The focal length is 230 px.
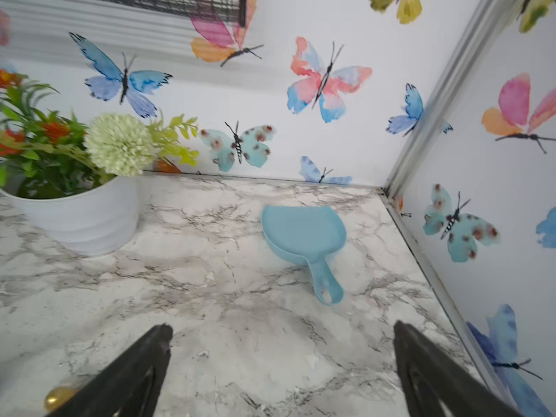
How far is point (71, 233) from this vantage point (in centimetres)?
27.1

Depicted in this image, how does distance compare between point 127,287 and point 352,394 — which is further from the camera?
point 127,287

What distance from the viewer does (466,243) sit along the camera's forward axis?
15.86 inches

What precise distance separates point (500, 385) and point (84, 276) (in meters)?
0.55

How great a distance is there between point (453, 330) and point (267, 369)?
0.27 meters

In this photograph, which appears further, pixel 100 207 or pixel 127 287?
pixel 127 287

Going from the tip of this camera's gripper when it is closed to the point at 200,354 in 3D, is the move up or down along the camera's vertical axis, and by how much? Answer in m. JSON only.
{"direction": "down", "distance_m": 0.101}

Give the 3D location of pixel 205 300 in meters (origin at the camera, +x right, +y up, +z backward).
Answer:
(-0.094, -0.110, -0.302)

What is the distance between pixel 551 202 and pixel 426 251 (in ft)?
0.66

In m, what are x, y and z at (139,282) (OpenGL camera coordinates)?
(-0.181, -0.090, -0.304)

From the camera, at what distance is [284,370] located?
263 mm

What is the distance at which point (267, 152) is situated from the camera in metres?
0.49

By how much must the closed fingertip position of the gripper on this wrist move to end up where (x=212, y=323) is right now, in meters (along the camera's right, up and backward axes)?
(-0.080, -0.080, -0.188)

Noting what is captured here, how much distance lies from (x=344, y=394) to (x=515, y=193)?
0.35m

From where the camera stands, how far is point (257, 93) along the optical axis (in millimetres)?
418

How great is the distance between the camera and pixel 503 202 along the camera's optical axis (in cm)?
35.4

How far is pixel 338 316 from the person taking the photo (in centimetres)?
31.6

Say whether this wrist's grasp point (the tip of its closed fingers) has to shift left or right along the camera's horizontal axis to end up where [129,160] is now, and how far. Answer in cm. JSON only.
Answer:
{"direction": "left", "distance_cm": 15.7}

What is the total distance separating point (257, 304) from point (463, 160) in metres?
0.42

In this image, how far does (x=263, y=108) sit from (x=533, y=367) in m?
0.54

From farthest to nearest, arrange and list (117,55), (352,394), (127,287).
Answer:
(117,55)
(127,287)
(352,394)

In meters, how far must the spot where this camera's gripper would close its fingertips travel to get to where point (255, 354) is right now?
0.20

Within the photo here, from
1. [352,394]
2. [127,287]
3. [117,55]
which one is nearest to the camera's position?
[352,394]

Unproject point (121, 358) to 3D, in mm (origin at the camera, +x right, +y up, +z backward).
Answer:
(-51, -45, -75)

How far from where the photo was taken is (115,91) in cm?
39.3

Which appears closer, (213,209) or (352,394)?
(352,394)

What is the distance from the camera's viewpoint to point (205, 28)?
1.151 feet
